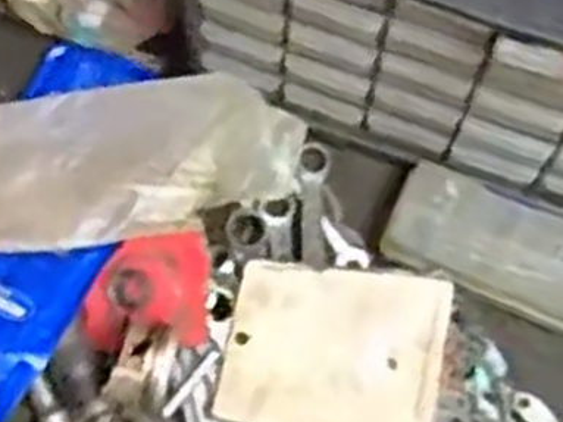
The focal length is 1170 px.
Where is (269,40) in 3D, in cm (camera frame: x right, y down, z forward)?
(-0.7, -10.2, 70.3)

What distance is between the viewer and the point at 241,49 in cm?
71.8

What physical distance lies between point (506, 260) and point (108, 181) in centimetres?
25.2

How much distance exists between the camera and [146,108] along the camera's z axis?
2.380 feet

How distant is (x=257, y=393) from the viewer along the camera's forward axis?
693 mm

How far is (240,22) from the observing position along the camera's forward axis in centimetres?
68.9

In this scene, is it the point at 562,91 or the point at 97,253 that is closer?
the point at 562,91

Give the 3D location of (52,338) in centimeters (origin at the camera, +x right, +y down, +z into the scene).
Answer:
(-13.4, 7.5, 67.8)

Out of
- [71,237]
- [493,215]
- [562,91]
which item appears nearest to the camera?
[562,91]

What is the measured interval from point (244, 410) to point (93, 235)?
5.37 inches

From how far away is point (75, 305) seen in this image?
69.0 cm

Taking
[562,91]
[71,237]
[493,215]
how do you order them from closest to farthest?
[562,91] → [71,237] → [493,215]

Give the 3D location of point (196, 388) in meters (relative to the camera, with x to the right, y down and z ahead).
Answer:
(-0.051, 0.107, 0.704)

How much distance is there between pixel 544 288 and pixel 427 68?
0.530 ft

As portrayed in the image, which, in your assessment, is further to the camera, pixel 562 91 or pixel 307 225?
pixel 307 225

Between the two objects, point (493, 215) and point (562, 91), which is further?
point (493, 215)

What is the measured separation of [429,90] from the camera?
69.0 centimetres

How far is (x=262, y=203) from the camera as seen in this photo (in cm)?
75.3

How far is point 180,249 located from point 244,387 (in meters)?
0.090

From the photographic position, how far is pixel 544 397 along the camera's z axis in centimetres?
75.0

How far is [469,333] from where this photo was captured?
0.711 metres

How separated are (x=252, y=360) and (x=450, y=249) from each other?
0.148 metres

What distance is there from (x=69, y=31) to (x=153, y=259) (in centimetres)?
17.5
